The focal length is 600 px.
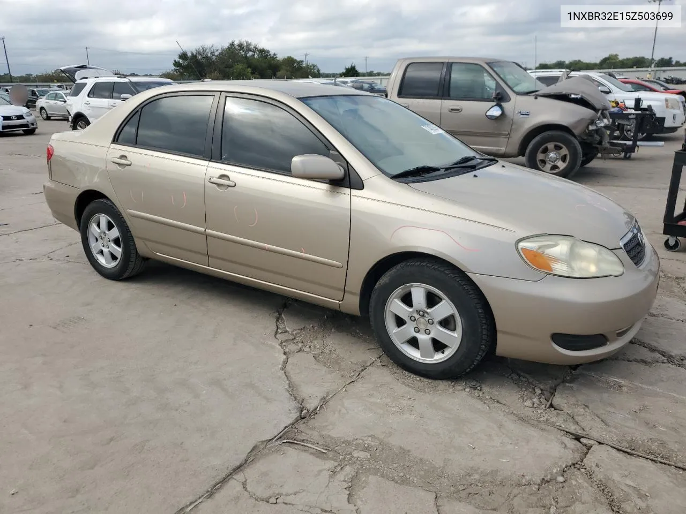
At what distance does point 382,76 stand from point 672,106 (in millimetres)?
38767

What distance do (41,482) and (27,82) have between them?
203ft

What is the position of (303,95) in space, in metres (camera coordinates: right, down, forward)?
(-0.26, -1.08, 3.96)

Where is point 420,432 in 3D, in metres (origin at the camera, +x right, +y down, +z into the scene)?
(0.38, 0.86, 2.92)

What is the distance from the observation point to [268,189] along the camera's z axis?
12.5ft

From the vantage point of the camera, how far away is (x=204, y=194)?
4.08 m

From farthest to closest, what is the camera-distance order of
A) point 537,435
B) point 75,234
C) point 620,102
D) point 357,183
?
point 620,102 > point 75,234 > point 357,183 > point 537,435

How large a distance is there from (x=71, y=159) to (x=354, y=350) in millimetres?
2945

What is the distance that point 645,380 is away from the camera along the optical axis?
3.40 meters

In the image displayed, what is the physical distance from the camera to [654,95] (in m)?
14.8

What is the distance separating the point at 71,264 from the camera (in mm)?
5512

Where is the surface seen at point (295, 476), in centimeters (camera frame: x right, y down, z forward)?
(-21, 96, 261)

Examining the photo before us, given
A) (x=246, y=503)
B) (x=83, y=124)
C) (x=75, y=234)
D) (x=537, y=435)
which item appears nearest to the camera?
(x=246, y=503)

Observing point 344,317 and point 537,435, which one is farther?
point 344,317

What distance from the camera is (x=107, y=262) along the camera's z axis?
195 inches

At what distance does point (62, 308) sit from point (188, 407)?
74.3 inches

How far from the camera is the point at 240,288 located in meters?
4.91

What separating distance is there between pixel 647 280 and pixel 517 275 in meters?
0.81

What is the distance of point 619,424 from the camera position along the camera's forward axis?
298 cm

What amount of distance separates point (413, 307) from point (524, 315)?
609mm

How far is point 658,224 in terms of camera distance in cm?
689

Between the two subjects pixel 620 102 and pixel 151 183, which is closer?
pixel 151 183

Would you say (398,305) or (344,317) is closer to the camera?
(398,305)
